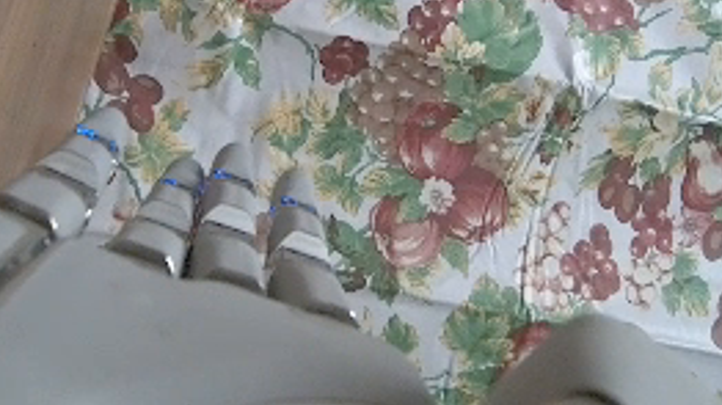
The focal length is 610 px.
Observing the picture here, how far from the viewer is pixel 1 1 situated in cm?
27.5

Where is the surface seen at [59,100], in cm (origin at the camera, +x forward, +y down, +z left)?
(41.1, -6.7, 21.2)

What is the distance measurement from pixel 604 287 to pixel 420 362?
182 mm

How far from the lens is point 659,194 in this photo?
58.8cm

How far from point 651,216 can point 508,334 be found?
17.1cm

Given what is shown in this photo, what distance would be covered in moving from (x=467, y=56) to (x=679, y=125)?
8.13 inches

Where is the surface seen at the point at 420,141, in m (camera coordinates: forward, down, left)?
(0.547, -0.052, -0.051)

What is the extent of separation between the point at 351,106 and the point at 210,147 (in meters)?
0.127

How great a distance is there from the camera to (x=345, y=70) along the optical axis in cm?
52.0

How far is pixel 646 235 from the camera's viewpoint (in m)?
0.594

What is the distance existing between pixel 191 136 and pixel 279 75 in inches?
3.56

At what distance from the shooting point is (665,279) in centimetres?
60.0

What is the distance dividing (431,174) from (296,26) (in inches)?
6.77

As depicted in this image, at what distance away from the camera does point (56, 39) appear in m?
0.363

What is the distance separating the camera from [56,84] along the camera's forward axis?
393 mm

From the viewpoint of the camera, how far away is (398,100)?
0.533 meters

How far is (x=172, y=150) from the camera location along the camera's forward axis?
517 mm

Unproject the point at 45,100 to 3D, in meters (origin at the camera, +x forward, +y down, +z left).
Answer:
(0.386, -0.063, 0.209)
